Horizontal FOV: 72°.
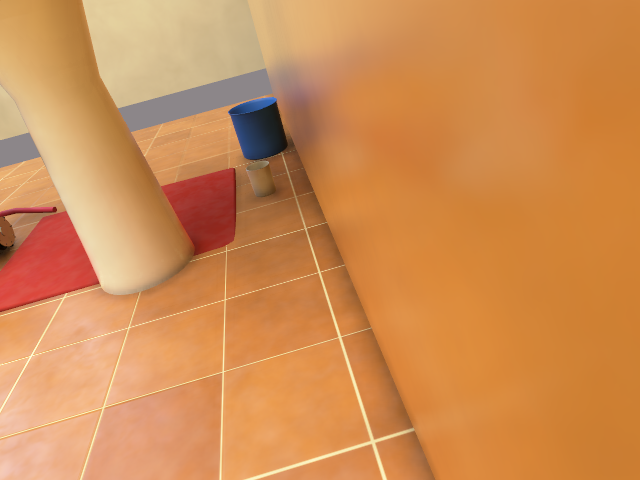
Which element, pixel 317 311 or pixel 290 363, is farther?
pixel 317 311

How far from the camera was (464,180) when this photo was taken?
0.197m

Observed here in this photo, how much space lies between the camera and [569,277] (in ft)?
0.451

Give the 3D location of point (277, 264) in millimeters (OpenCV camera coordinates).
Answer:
(-102, 59, 1063)

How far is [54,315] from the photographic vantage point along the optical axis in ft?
3.591

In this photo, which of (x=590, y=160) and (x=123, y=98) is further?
(x=123, y=98)

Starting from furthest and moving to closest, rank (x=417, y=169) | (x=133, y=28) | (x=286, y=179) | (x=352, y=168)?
(x=133, y=28) → (x=286, y=179) → (x=352, y=168) → (x=417, y=169)

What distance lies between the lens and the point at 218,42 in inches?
142.49

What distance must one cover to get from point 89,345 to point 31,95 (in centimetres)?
53.1

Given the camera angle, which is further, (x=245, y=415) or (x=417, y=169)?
(x=245, y=415)

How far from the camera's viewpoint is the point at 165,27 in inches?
137.97

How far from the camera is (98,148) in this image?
0.964 meters

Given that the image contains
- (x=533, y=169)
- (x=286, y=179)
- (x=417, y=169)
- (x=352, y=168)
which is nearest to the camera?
(x=533, y=169)

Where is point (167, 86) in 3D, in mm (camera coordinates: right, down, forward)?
(-1281, -1290, 3710)

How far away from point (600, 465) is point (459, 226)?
111 millimetres

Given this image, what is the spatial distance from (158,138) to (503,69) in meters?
2.558

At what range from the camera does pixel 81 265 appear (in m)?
1.277

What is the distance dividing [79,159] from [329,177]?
1.858 feet

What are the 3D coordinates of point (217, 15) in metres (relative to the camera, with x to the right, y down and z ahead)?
(-0.819, -1.793, 3.527)

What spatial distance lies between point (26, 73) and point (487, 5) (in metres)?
0.988

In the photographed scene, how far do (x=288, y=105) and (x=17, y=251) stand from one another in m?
1.009

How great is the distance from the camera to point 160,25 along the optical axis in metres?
3.492

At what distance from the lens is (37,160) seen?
268.0cm
